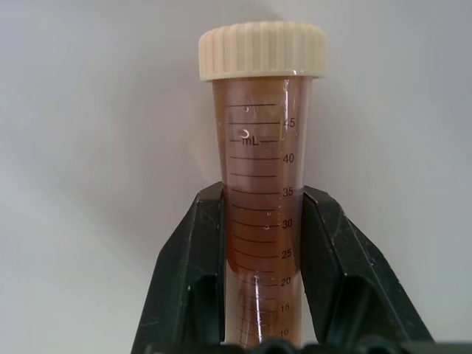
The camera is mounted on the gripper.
- So how far away from us is the cream cap at pixel (277, 48) in this picture (metres)? Return JSON.
- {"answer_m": 0.066}
- Ignore everything else; how wide is the cream cap at pixel (277, 48) (metres)? Return JSON.
- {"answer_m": 0.012}
- What length does the cream cap at pixel (277, 48) have (metres)? Return JSON.
- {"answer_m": 0.032}
